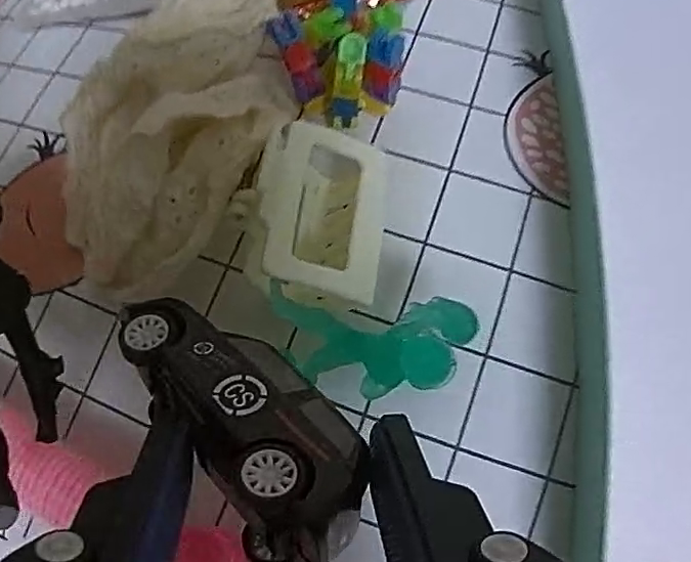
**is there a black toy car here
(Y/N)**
Y

